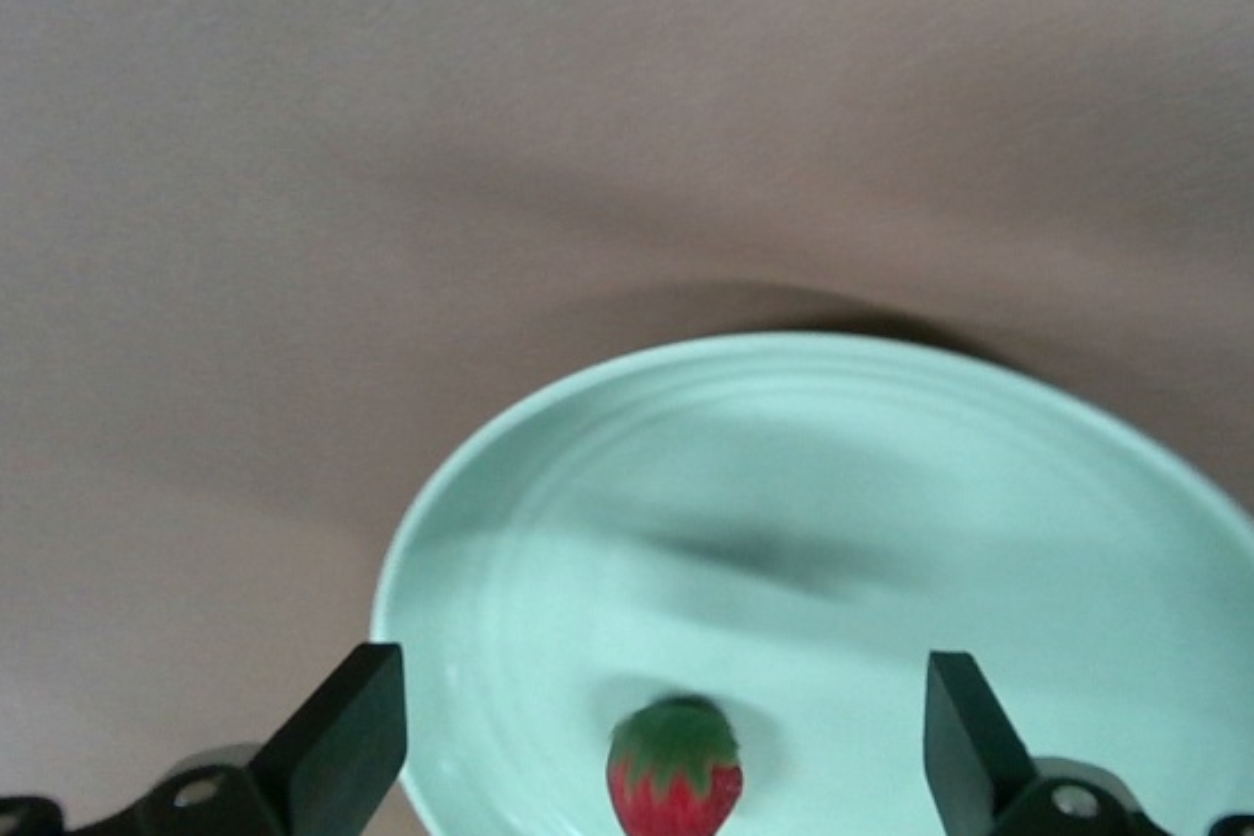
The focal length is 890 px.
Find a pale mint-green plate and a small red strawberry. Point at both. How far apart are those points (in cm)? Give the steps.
Pale mint-green plate: pixel (752, 521), depth ≈ 18.8 cm
Small red strawberry: pixel (677, 777), depth ≈ 20.0 cm
Difference in the image plane ≈ 6.3 cm
Depth difference = 20.0 - 18.8 = 1.2 cm
Straight-line distance = √(difference in the image plane² + depth difference²) = √(6.3² + 1.2²) = 6.4 cm
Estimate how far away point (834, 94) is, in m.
0.157
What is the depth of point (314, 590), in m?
0.233
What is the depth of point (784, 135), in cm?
16.1
